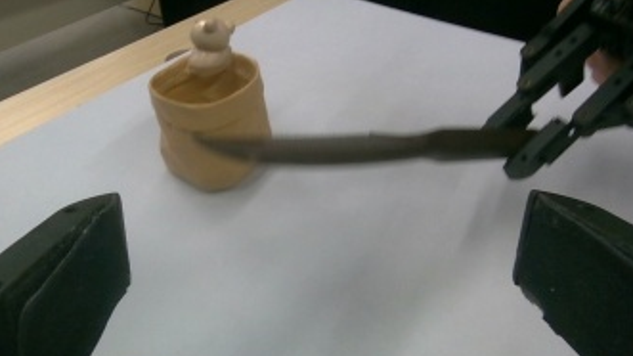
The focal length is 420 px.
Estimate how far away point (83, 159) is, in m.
0.330
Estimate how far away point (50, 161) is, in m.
0.328
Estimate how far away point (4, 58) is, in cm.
155.7
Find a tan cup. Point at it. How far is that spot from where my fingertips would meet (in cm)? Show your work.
Where the fingertips would meet: pixel (315, 209), depth ≈ 11.4 cm
Tan cup: pixel (213, 106), depth ≈ 25.3 cm
Forward = object depth − fingertip depth = 25.3 − 11.4 = 13.9 cm
Right of the fingertips ≈ -5.0 cm
Down from the fingertips ≈ -5.4 cm
Straight-line distance = √(forward² + right² + down²) = √(13.9² + (-5.0)² + (-5.4)²) = 15.7 cm
